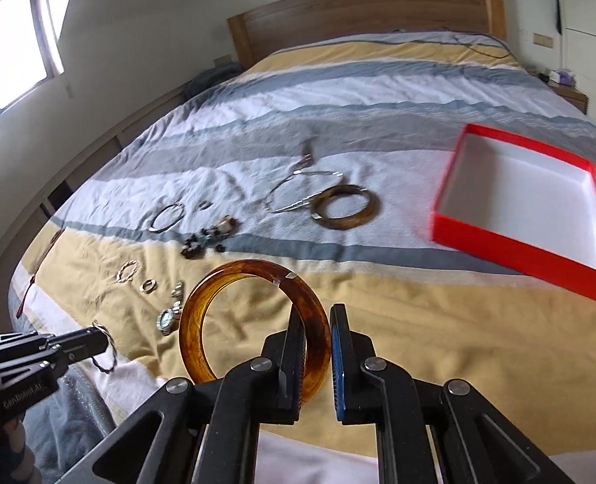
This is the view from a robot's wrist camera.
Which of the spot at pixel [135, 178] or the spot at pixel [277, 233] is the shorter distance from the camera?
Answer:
I'd say the spot at pixel [277, 233].
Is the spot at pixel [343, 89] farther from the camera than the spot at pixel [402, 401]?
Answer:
yes
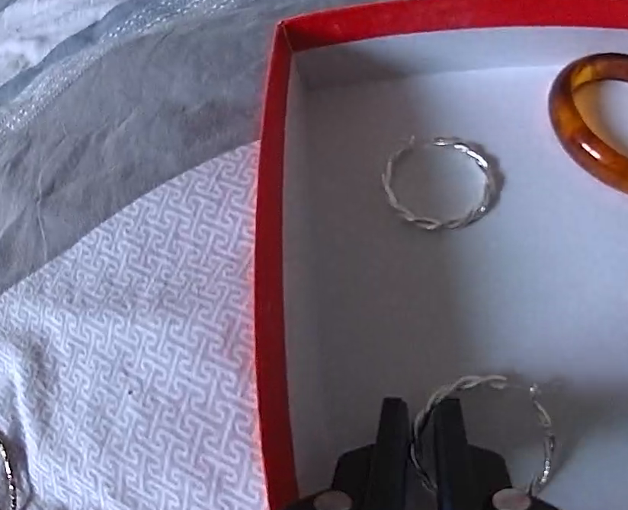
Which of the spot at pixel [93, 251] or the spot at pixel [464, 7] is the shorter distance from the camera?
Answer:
I'd say the spot at pixel [464, 7].
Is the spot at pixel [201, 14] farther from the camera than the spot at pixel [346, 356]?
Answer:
yes
